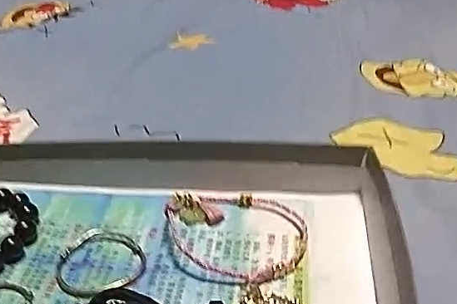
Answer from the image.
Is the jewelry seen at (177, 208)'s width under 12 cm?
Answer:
yes
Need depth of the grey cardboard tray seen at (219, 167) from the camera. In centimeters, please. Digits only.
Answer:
30.1
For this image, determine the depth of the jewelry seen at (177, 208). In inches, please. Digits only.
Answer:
11.8
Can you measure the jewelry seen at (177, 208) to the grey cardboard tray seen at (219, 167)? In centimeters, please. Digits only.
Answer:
3.5
